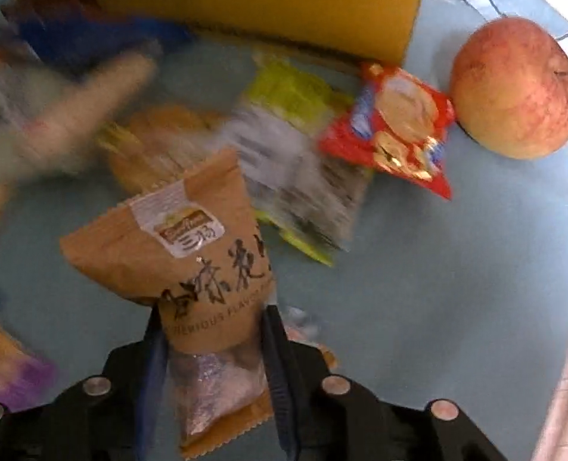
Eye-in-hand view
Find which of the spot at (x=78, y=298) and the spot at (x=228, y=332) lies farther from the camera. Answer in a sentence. The spot at (x=78, y=298) is further away.
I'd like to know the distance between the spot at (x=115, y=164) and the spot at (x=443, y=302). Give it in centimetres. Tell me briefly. Approximately 16.7cm.
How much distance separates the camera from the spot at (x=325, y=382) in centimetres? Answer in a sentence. I'd estimate 7.9cm.
